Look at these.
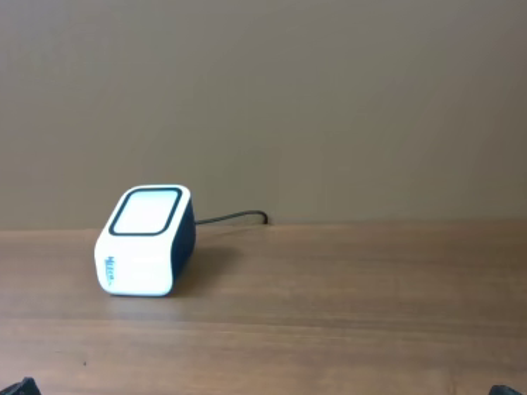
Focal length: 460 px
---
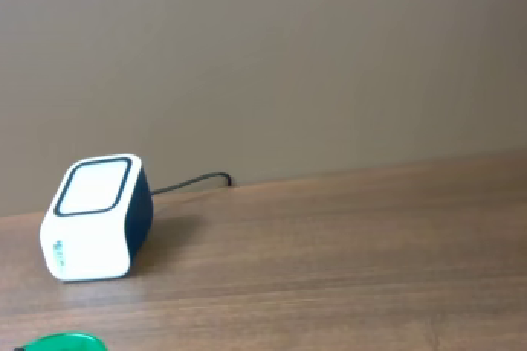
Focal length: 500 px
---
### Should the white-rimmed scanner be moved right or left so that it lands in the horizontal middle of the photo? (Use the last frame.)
Right.

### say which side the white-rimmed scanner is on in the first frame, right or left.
Left.

